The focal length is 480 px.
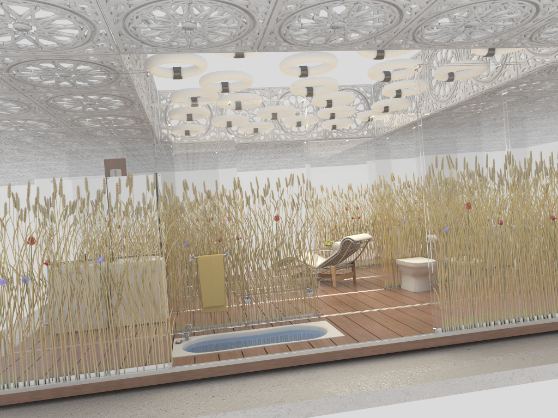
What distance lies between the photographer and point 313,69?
20.2 feet

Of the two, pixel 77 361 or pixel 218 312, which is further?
pixel 218 312

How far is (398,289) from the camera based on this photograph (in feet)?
23.3

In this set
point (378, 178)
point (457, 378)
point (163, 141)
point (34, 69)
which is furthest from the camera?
point (378, 178)

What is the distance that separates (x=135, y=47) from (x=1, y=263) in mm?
2114

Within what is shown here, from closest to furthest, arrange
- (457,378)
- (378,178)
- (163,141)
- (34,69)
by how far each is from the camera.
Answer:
(457,378) < (34,69) < (163,141) < (378,178)

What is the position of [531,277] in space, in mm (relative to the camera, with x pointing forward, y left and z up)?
(4828, -2518, -683)

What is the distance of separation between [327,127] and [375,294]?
4827mm

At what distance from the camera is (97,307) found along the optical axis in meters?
4.09

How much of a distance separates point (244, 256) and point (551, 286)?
10.6ft

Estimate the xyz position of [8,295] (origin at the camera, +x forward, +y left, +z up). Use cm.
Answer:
(397, 222, -71)

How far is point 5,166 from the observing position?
13.0 ft

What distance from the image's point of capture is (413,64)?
20.2 ft

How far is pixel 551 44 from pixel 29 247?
5.34 meters

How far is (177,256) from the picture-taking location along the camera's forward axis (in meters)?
5.44

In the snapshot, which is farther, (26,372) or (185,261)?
(185,261)

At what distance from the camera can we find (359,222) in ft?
32.0

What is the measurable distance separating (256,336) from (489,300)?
2.41 m

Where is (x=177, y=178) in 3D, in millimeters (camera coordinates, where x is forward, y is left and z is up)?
(5449, 1140, 347)

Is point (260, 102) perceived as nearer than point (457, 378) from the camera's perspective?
No

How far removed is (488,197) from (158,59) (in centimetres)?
372

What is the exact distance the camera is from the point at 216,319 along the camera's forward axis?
551cm

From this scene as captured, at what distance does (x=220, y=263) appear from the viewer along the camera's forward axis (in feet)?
17.8
